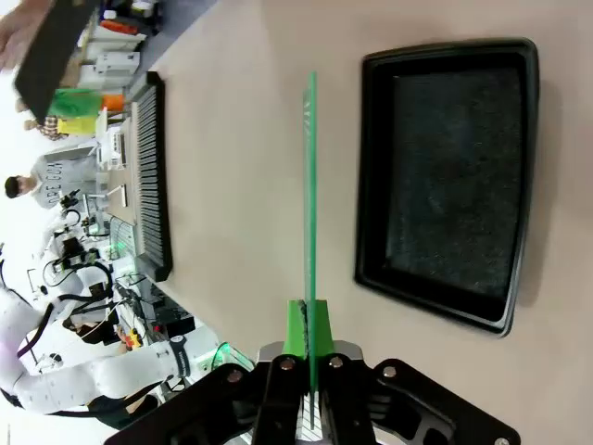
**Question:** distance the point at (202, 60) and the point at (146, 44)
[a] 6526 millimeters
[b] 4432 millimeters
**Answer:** b

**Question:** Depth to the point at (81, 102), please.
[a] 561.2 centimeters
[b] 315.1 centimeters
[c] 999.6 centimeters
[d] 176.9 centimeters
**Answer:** b

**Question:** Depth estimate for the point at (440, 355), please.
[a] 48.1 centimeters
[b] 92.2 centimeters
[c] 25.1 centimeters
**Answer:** c

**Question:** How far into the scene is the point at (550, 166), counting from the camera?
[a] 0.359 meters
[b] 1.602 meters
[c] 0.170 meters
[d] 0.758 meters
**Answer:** c

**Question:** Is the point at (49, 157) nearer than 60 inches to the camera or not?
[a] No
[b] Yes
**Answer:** a

